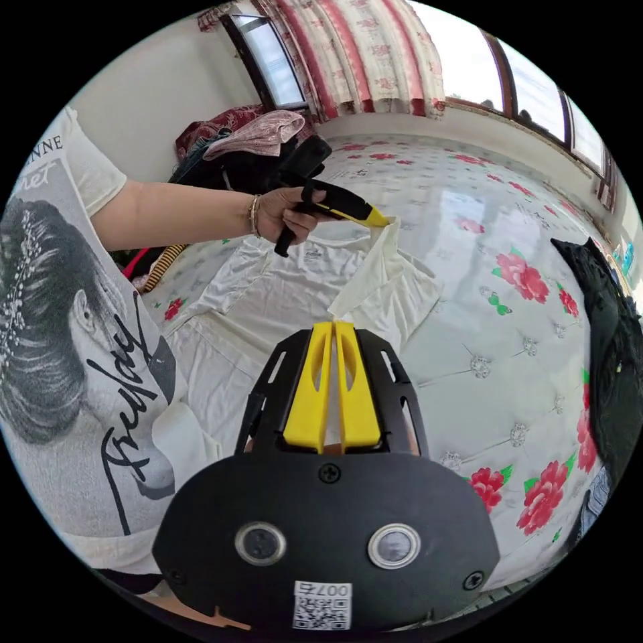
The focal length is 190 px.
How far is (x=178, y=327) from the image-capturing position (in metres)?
0.43

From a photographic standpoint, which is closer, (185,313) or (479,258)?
(479,258)

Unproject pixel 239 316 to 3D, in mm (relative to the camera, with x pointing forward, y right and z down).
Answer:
(380, -178, -28)

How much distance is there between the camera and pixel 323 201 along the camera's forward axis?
20.6cm

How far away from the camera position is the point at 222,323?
38.6 cm

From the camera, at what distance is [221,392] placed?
30.2cm

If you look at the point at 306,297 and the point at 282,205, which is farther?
the point at 306,297

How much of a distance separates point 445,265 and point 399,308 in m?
0.16

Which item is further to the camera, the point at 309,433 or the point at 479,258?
the point at 479,258

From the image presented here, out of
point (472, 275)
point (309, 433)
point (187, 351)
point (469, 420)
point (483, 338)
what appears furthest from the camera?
point (187, 351)

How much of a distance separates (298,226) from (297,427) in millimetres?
251

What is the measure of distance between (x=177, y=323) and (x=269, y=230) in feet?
1.31

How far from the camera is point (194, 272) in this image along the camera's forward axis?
0.56 m

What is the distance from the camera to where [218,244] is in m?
0.62

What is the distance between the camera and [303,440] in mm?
58

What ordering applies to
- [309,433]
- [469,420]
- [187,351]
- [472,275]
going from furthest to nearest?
[187,351] > [472,275] > [469,420] > [309,433]

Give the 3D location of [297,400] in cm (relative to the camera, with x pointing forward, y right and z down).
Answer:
(7.2, -1.0, 2.8)

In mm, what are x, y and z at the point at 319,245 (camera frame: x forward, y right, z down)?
(434, -9, -205)

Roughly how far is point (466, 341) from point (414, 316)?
0.09 m

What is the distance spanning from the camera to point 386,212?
45.2 centimetres

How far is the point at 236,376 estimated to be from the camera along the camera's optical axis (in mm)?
311

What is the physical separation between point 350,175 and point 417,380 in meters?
0.86

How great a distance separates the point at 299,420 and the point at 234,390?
0.933 feet
